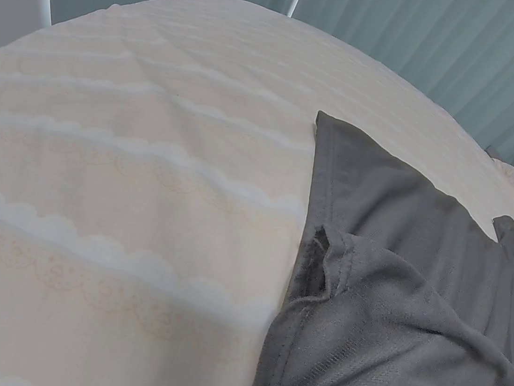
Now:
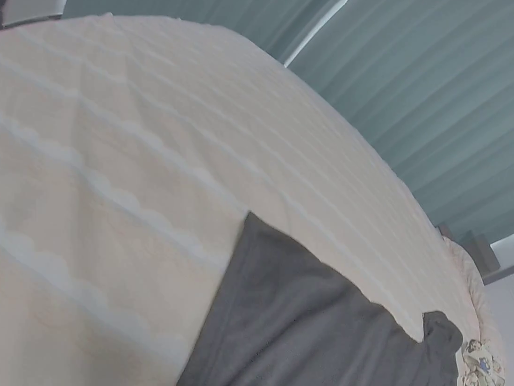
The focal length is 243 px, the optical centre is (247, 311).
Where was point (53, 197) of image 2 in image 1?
[148, 113]
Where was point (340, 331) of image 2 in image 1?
[425, 212]
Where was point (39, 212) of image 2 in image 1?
[140, 123]
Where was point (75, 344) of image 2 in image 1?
[205, 204]
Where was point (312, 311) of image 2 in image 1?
[397, 192]
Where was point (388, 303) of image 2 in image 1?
[459, 200]
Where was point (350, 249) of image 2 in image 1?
[411, 153]
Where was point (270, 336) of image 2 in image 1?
[370, 204]
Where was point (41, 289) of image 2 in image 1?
[162, 169]
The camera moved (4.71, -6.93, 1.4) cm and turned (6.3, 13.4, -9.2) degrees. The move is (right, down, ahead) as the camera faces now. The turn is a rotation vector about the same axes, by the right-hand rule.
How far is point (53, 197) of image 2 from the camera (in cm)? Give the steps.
In image 1: (148, 113)
Lens distortion: too large to triangulate
Depth ≈ 12.8 cm
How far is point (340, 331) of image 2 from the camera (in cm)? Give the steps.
In image 1: (425, 212)
Lens distortion: too large to triangulate
Depth ≈ 23.2 cm
